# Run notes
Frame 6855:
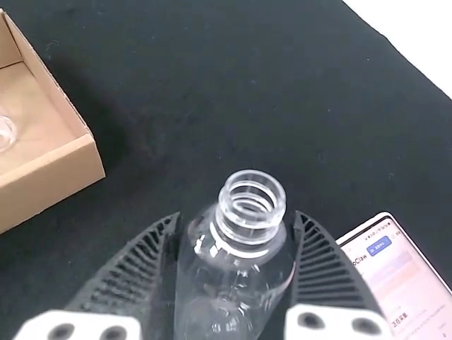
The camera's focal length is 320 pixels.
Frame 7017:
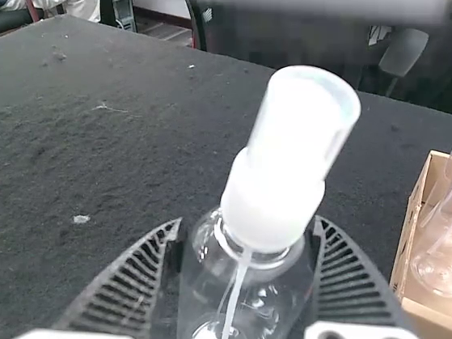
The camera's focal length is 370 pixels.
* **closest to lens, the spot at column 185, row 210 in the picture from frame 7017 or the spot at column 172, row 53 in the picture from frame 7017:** spot at column 185, row 210 in the picture from frame 7017
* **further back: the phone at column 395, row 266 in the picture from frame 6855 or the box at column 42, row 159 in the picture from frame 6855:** phone
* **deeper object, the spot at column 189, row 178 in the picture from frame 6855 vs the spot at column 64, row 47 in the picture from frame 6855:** spot at column 64, row 47 in the picture from frame 6855
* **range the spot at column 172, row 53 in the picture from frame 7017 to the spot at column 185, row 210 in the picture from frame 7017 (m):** 0.318
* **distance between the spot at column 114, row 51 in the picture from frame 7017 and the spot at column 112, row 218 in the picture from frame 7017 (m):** 0.341
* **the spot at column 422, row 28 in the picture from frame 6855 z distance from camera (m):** 0.373
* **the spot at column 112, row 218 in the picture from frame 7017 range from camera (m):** 0.301
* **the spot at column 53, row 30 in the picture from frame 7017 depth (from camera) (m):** 0.630
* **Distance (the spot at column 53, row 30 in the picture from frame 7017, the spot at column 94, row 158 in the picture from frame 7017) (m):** 0.390
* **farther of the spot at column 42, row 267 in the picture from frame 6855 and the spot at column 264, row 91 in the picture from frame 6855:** spot at column 264, row 91 in the picture from frame 6855
